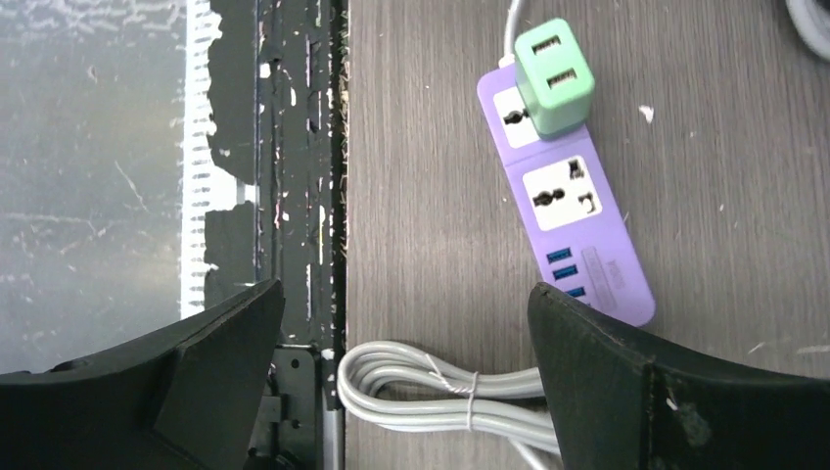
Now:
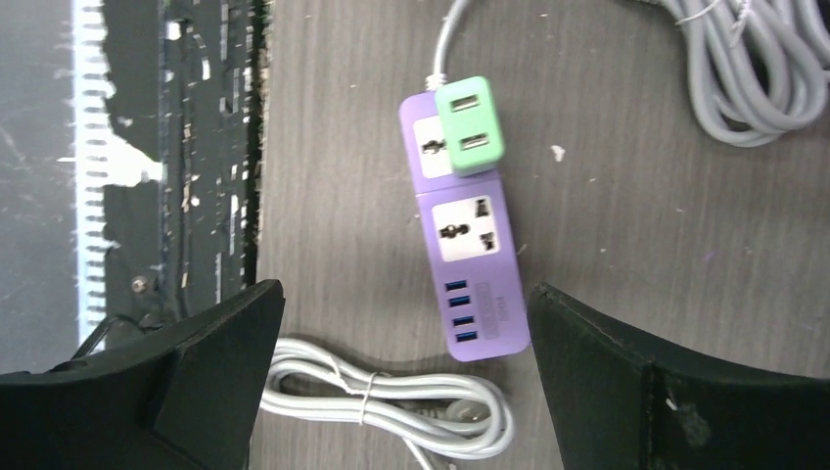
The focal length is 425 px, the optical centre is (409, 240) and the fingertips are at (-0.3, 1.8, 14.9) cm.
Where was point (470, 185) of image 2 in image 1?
[559, 148]
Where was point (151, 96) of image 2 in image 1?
[247, 126]
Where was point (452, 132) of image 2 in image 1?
[536, 76]
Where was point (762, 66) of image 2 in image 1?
out of view
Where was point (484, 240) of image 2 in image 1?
[583, 202]
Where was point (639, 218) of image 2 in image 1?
[759, 166]
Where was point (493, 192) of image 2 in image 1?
[586, 151]
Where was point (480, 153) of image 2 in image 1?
[569, 89]
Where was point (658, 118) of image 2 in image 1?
[757, 58]
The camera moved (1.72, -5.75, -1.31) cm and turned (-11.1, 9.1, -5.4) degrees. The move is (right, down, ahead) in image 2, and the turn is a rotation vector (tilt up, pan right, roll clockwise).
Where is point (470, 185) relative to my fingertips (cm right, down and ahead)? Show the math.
Match in image 1: (559, 148)
Lens distortion: small
With the camera's turn undone = (559, 148) rotated by (11.1, -9.1, 5.4) degrees = (505, 75)
Parallax in y = 75 - 185 = -110 px
Pixels from centre = 75 - 240 = -165 px
Depth = (focal length · move down - pixels from centre · move ahead) / parallax = (425 · (-5.75) - (-165) · (-1.31)) / (-110) = (-2443.75 - 216.15) / (-110) = -2659.9 / (-110) = 24.2 cm
Right of the camera = (x - centre x) · depth / focal length = (470 - 409) · 24.2 / 425 = 3.5 cm
Down from the camera = (y - centre y) · depth / focal length = (185 - 240) · 24.2 / 425 = -3.1 cm
Offset = (right, down, depth) - fingertips = (3.5, -3.1, 24.2) - (-0.3, 1.8, 14.9) = (3.8, -4.9, 9.3) cm
Between the fingers? no
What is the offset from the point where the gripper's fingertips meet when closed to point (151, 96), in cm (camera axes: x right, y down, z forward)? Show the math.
Match in image 1: (247, 126)
Lens distortion: small
With the camera's turn undone = (247, 126) rotated by (11.1, -9.1, 5.4) degrees = (164, -4)
Parallax in y = -4 - 96 = -100 px
Pixels from centre = -4 - 240 = -244 px
Depth = (focal length · move down - pixels from centre · move ahead) / parallax = (425 · (-5.75) - (-244) · (-1.31)) / (-100) = (-2443.75 - 319.64) / (-100) = -2763.39 / (-100) = 27.6 cm
Right of the camera ≈ -17.0 cm
Down from the camera ≈ -9.5 cm
Offset = (right, down, depth) - fingertips = (-17.0, -9.5, 27.6) - (-0.3, 1.8, 14.9) = (-16.7, -11.3, 12.7) cm
Between the fingers? no
